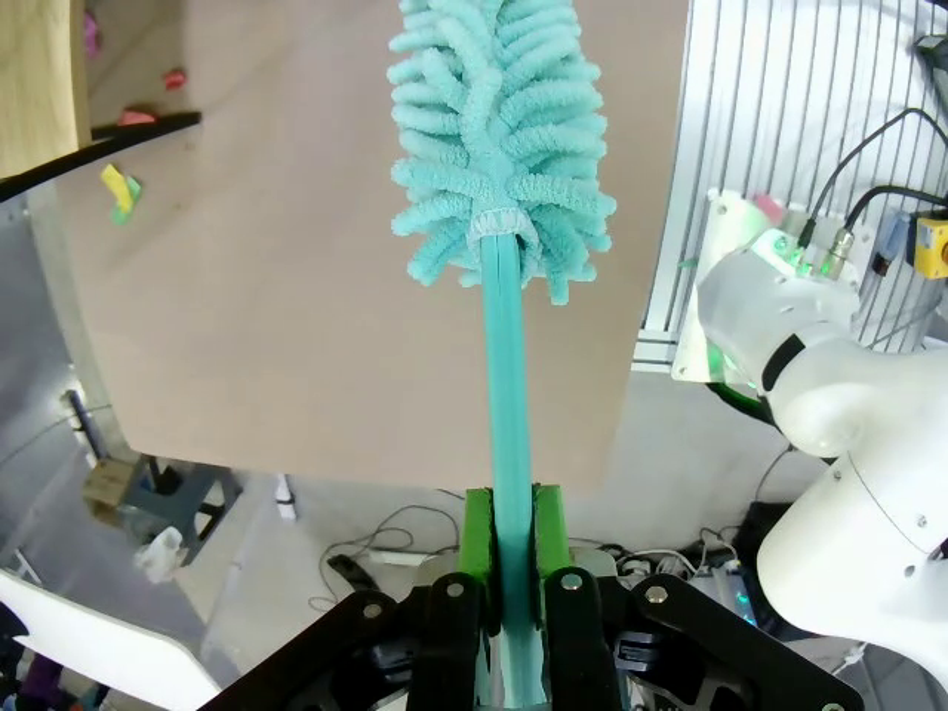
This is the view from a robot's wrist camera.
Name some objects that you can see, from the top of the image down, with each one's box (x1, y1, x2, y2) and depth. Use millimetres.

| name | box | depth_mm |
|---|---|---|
| light wooden board | [58, 0, 687, 487] | 481 |
| yellow block | [101, 164, 133, 213] | 409 |
| pink block | [754, 194, 785, 225] | 532 |
| yellow block | [914, 218, 948, 280] | 495 |
| brown cardboard box | [81, 459, 133, 527] | 1795 |
| light wooden board | [0, 572, 219, 711] | 1060 |

